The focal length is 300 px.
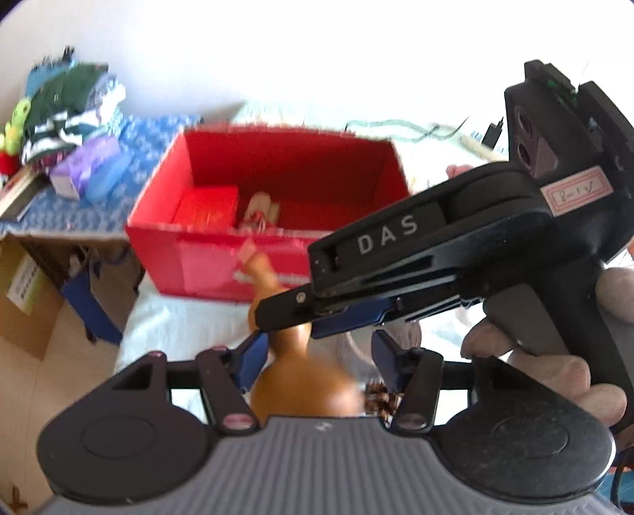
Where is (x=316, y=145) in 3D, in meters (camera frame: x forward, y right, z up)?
(0.381, -0.014, 0.160)

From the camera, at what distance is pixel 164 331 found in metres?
0.312

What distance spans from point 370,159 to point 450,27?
0.474 metres

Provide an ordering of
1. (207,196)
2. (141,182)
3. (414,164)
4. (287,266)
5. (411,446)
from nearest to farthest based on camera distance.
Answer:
(411,446) < (287,266) < (207,196) < (141,182) < (414,164)

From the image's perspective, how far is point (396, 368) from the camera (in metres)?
0.100

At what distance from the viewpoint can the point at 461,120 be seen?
69.9cm

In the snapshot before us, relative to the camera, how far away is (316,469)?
1.79 inches

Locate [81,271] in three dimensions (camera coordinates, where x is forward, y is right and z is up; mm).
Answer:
(627, -700, -23)

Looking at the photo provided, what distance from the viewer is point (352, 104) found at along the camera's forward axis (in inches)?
26.56

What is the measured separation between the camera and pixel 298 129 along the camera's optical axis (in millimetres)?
358

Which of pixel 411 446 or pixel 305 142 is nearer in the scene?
pixel 411 446

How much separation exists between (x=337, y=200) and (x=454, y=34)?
21.11 inches

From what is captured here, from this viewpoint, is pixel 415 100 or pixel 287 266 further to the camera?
pixel 415 100

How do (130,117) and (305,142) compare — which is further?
(130,117)

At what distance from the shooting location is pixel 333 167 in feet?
1.358

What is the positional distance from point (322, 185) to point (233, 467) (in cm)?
42.6

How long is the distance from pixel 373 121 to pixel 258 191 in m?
0.389

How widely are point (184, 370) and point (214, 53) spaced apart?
28.66 inches

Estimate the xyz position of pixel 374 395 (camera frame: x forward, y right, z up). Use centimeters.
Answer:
(27.4, 4.9, -13.4)

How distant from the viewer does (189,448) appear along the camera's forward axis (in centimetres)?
4.7

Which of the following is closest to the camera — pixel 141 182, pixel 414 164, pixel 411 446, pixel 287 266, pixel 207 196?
pixel 411 446

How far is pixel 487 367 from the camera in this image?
3.11 inches

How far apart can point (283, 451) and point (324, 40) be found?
2.389 ft
